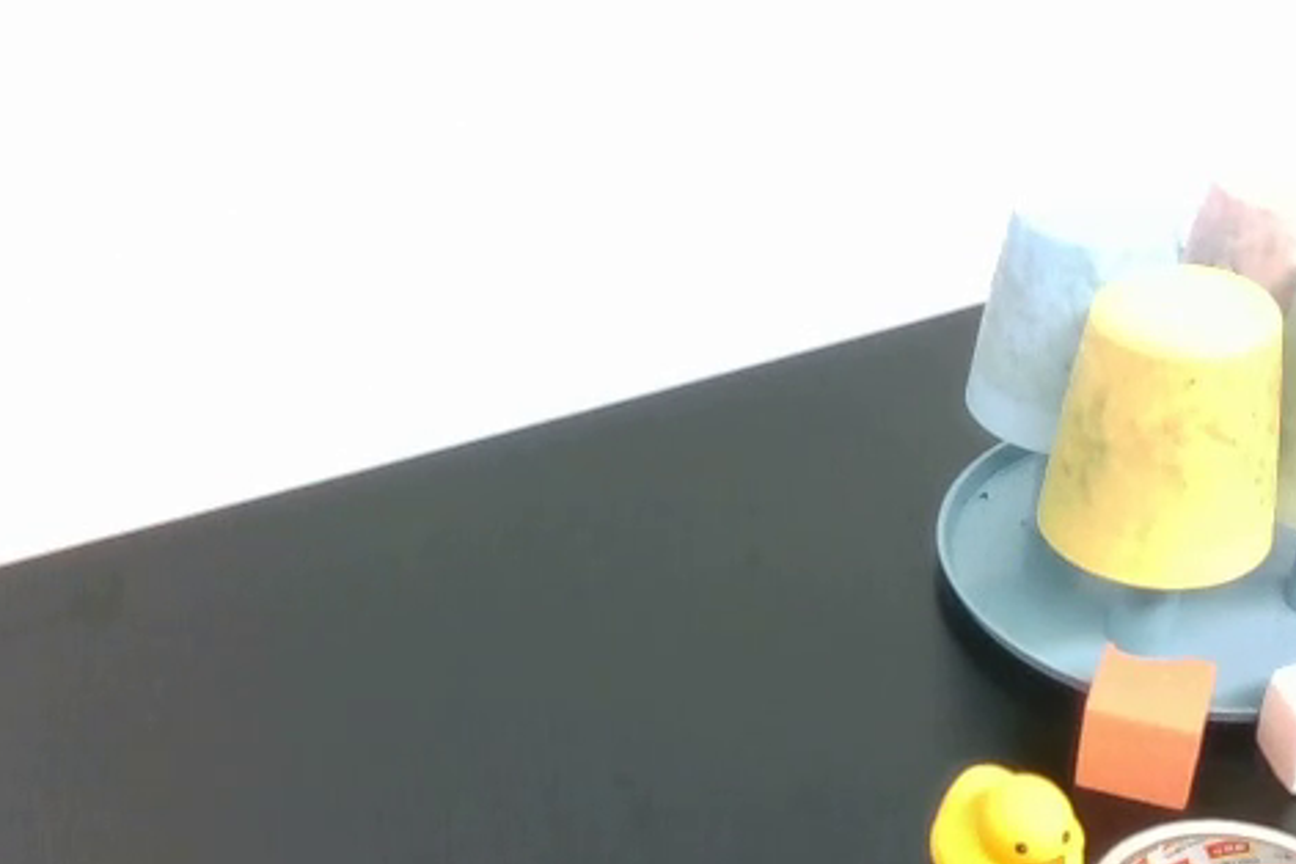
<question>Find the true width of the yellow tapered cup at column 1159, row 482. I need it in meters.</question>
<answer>0.071 m</answer>
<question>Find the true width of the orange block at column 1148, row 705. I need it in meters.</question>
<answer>0.038 m</answer>
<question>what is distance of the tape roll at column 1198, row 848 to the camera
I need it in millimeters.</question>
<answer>531 mm</answer>
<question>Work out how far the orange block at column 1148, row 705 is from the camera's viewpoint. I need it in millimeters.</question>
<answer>553 mm</answer>
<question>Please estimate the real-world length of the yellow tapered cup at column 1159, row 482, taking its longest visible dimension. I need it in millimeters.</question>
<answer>108 mm</answer>
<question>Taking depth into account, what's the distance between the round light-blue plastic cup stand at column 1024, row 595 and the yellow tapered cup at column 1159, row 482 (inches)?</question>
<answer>3.6 in</answer>
